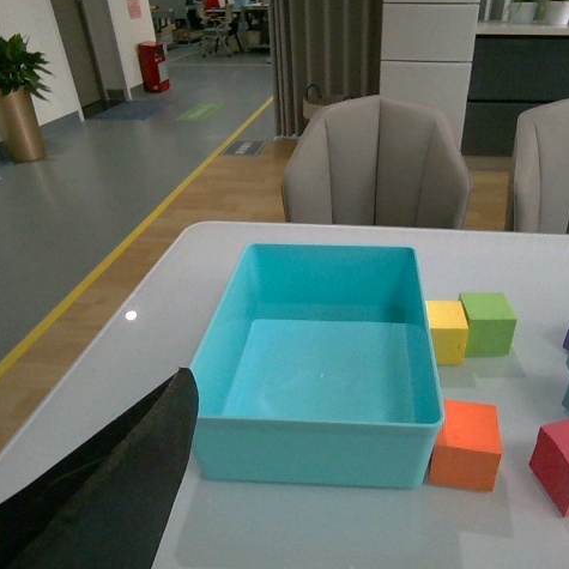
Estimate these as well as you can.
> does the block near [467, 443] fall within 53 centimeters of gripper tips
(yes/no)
Yes.
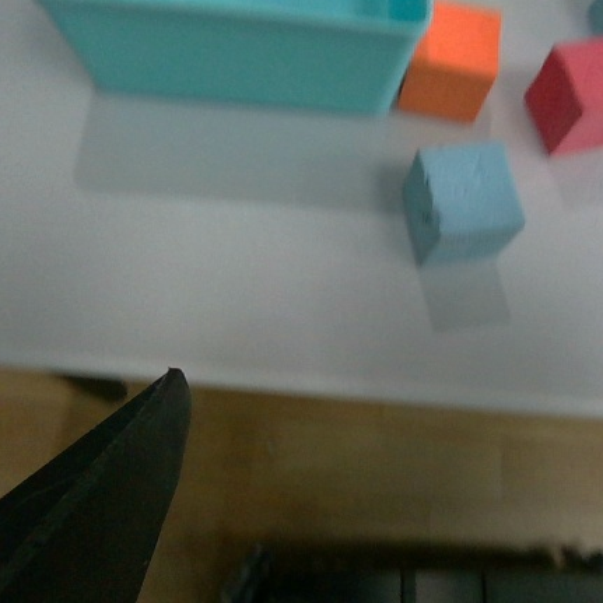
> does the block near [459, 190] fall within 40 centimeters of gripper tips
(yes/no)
Yes.
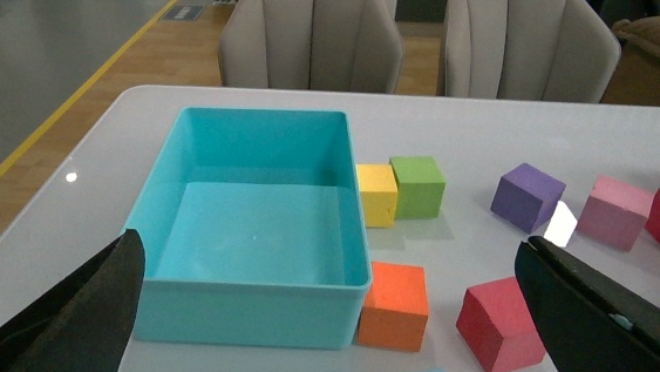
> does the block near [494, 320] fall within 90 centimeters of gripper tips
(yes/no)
Yes.
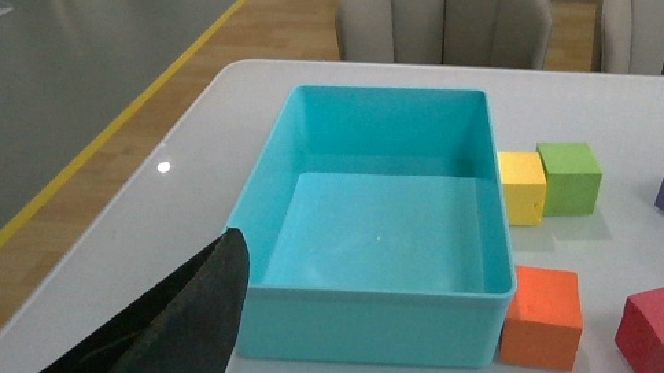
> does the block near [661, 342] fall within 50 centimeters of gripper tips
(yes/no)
Yes.
